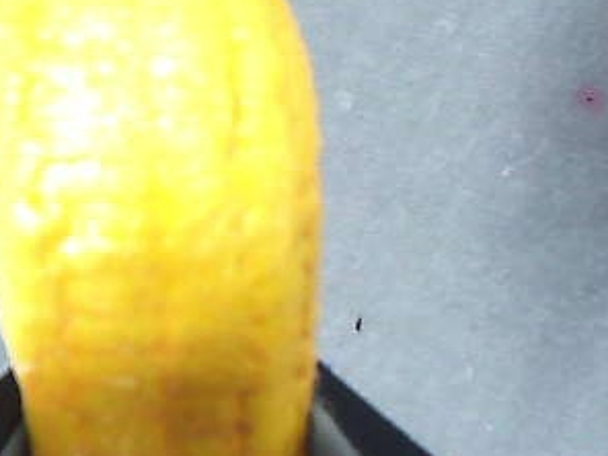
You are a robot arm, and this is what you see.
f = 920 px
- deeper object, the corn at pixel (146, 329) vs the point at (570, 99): point at (570, 99)
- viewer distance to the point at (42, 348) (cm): 9.7
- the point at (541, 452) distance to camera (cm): 39.3
